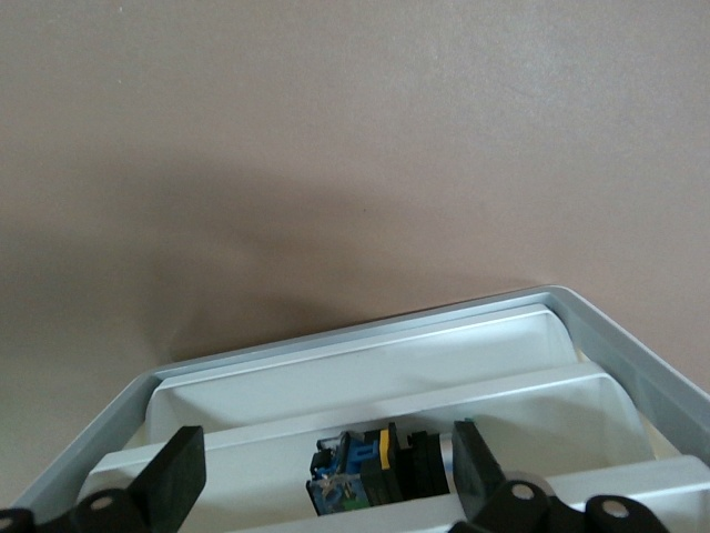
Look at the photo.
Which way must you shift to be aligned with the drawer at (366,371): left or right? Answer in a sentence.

With the gripper as reference, the drawer at (366,371) sits to the right.

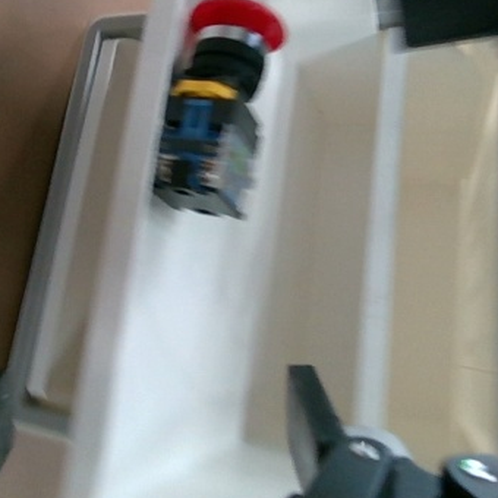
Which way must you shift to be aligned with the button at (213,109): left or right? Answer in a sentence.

With the gripper as reference, the button at (213,109) sits to the right.

